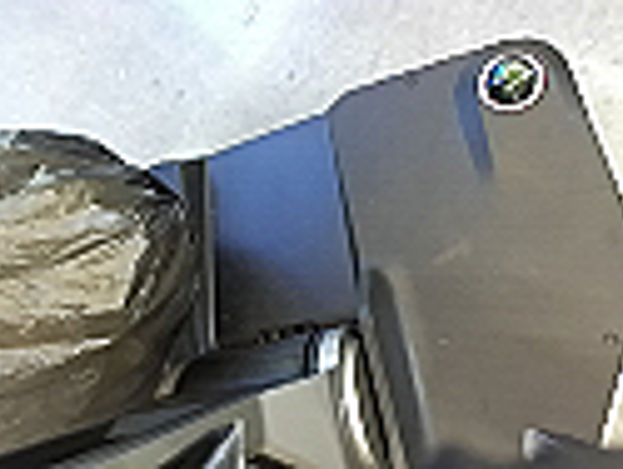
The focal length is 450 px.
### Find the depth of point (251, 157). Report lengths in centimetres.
52.0

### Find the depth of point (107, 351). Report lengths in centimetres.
33.1

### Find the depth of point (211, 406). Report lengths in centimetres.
25.4

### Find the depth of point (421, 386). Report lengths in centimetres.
39.0

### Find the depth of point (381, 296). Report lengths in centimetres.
41.9

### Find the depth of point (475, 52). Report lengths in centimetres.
42.5

